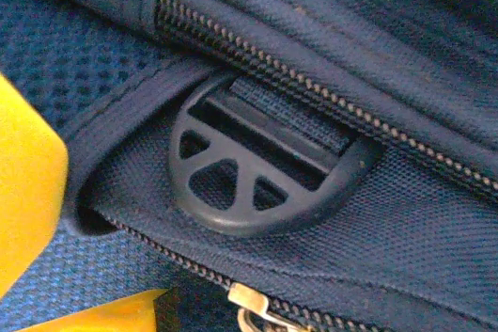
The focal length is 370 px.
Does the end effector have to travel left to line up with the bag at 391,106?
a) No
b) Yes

a) No

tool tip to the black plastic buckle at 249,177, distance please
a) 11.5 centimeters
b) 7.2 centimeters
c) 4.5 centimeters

c) 4.5 centimeters

